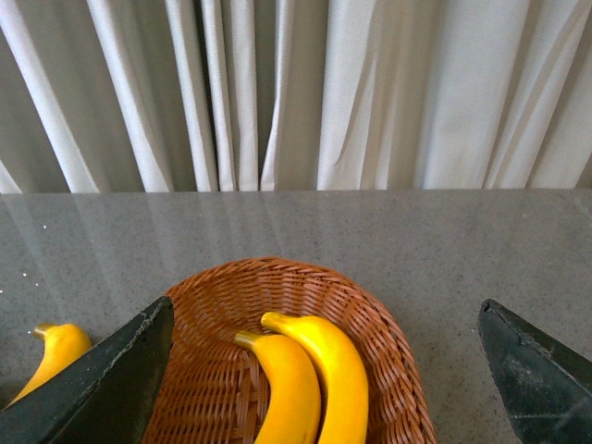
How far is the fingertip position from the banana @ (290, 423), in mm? 180
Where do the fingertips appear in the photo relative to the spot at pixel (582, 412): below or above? above
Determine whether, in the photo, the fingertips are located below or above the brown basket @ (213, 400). above
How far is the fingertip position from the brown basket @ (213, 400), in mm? 247
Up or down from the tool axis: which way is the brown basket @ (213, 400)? down
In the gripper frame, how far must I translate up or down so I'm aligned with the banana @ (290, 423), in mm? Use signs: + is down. 165
